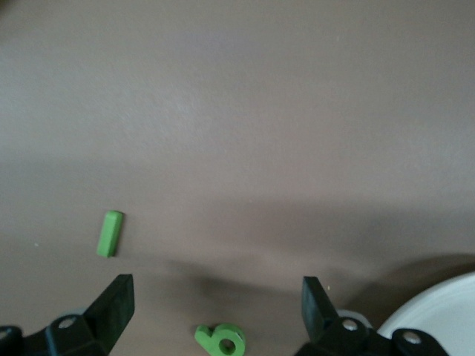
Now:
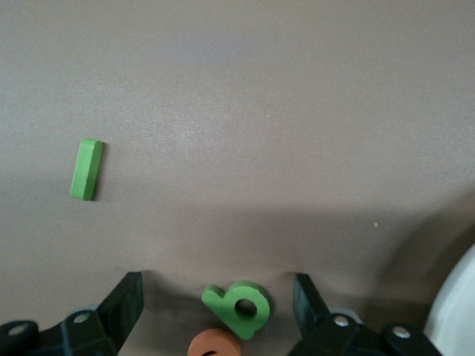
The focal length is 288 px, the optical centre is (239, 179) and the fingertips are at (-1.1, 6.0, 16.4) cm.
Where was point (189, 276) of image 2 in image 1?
[185, 317]
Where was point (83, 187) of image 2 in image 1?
[107, 249]
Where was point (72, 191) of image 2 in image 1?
[98, 252]
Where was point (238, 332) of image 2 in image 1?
out of view
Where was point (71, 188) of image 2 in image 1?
[98, 249]
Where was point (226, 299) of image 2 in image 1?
[213, 338]
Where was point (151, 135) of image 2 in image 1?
[162, 204]
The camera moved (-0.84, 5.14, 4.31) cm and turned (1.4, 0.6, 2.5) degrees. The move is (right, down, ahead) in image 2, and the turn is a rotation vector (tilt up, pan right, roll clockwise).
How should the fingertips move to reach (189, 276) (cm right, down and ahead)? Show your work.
Match in image 1: (185, 317)
Lens distortion: small
Without the rotation = (185, 317) rotated by (-1.4, -0.6, -2.5) degrees = (188, 328)
Disparity in y = 328 - 276 = 52 px
Pixels from centre = 328 - 179 = 149 px
Depth = (focal length · move down - pixels from centre · move ahead) / disparity = (288 · 5.14 - 149 · 4.31) / 52 = (1480.32 - 642.19) / 52 = 838.13 / 52 = 16.1 cm
Right of the camera = (x - centre x) · depth / focal length = (189 - 239) · 16.1 / 288 = -2.8 cm
Down from the camera = (y - centre y) · depth / focal length = (276 - 179) · 16.1 / 288 = 5.4 cm
From the fingertips = (right, down, depth) - fingertips = (-2.8, 5.4, 16.1) - (-1.1, 6.0, 16.4) = (-1.7, -0.6, -0.3) cm
Between the fingers? yes
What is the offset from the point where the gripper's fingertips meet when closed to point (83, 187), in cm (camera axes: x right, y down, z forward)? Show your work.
Match in image 1: (107, 249)
Lens distortion: small
Without the rotation = (107, 249) rotated by (-1.4, -0.6, -2.5) degrees = (106, 263)
Disparity in y = 263 - 187 = 76 px
Pixels from centre = 263 - 179 = 84 px
Depth = (focal length · move down - pixels from centre · move ahead) / disparity = (288 · 5.14 - 84 · 4.31) / 76 = (1480.32 - 362.04) / 76 = 1118.28 / 76 = 14.7 cm
Right of the camera = (x - centre x) · depth / focal length = (83 - 239) · 14.7 / 288 = -8.0 cm
Down from the camera = (y - centre y) · depth / focal length = (187 - 179) · 14.7 / 288 = 0.4 cm
From the fingertips = (right, down, depth) - fingertips = (-8.0, 0.4, 14.7) - (-1.1, 6.0, 16.4) = (-6.9, -5.6, -1.7) cm
Between the fingers? no
